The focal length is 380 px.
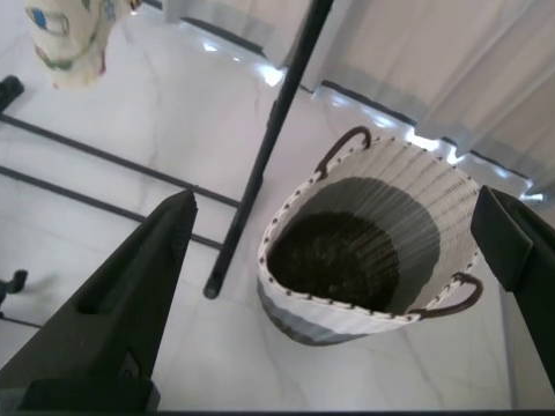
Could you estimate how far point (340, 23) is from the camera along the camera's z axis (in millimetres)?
1163

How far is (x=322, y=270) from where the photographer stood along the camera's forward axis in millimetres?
1062

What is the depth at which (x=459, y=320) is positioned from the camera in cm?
112.0

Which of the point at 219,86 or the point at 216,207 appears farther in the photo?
the point at 219,86

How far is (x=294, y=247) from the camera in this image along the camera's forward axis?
3.396ft

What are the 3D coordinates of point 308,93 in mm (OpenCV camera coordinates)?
(118, -433, 1406)

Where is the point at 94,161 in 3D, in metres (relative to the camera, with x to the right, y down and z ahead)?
(-0.498, -0.128, 1.063)

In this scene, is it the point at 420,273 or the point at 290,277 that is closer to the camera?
the point at 420,273

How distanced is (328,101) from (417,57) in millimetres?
351

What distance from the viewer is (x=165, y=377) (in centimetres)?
86.8

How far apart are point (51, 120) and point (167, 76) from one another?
0.374 m

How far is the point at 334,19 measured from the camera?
1162 millimetres

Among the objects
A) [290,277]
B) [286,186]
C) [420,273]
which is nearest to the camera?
[420,273]

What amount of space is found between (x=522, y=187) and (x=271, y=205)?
1.102 meters

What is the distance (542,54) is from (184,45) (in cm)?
117.2

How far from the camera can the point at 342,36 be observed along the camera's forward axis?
1227mm

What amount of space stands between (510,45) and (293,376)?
1130 millimetres

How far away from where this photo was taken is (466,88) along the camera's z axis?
1222mm

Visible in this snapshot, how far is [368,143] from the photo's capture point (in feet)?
2.358

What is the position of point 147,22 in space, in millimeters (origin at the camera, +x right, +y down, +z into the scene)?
(-457, -658, 1360)

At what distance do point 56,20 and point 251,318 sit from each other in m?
0.751

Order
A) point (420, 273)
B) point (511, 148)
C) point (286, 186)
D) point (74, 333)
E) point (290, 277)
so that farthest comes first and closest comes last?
point (511, 148)
point (286, 186)
point (290, 277)
point (420, 273)
point (74, 333)
